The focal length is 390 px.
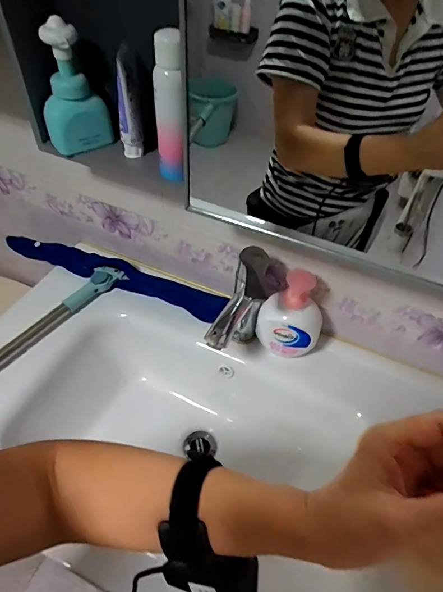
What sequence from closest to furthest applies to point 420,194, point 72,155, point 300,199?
point 72,155
point 300,199
point 420,194

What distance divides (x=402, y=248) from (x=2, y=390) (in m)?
1.896

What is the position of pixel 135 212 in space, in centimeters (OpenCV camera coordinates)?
(-15.0, -14.6, 69.0)

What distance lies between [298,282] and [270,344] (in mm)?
144

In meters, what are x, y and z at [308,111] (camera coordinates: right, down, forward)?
(0.155, -0.331, 0.705)

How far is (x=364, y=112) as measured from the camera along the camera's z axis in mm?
778

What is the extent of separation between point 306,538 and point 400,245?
198.3 centimetres

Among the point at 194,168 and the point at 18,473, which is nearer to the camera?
the point at 18,473

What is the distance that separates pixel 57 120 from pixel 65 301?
11.60 inches

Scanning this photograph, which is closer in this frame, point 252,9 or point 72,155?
point 72,155

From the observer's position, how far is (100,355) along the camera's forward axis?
2.320 feet

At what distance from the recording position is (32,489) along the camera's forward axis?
0.924 feet

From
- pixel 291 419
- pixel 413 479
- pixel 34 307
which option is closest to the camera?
pixel 413 479

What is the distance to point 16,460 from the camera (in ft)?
0.952

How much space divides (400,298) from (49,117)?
55.3cm

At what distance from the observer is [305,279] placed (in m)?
0.545

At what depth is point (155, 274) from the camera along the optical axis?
0.762m

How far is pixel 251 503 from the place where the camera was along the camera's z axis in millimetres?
256

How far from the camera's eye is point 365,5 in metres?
0.672

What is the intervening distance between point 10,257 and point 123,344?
0.503 meters

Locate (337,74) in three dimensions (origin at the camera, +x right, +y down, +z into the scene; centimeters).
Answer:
(21.2, -40.6, 72.1)

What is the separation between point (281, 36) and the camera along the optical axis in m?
0.685

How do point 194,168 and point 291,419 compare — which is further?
point 194,168
